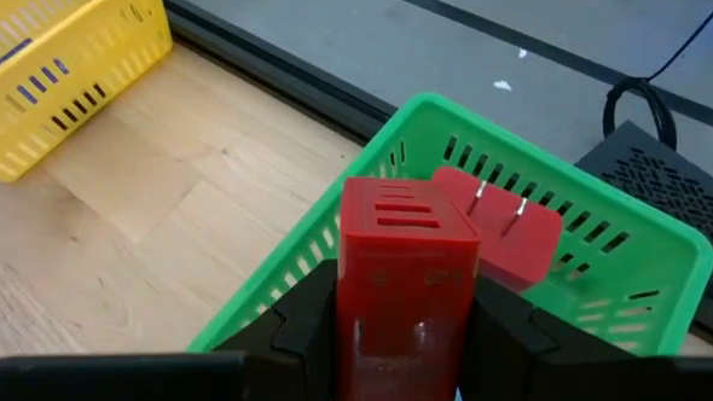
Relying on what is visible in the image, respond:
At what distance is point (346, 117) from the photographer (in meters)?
0.20

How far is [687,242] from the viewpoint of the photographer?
119mm

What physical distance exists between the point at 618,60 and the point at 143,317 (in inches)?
62.97

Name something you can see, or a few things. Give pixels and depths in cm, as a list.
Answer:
- green basket (637, 247): 13.1 cm
- red block (401, 295): 7.3 cm

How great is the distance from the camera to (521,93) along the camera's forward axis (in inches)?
46.89

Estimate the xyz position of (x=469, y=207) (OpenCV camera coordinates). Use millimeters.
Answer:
(38, 2, 130)

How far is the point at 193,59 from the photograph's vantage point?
242mm

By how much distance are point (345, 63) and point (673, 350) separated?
127.9cm

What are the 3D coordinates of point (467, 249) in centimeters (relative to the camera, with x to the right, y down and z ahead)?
(2.0, 0.9, 7.2)

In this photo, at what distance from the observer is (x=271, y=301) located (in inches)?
4.97

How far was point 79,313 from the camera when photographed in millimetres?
174

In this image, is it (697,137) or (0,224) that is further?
(697,137)

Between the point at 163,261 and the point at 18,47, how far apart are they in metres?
0.17

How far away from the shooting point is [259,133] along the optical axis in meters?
0.21

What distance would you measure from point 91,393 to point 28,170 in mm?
240

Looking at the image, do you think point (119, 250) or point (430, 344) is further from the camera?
point (119, 250)

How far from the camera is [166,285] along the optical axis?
0.587 feet

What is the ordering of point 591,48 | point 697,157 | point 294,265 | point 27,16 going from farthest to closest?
point 591,48 > point 697,157 > point 27,16 > point 294,265
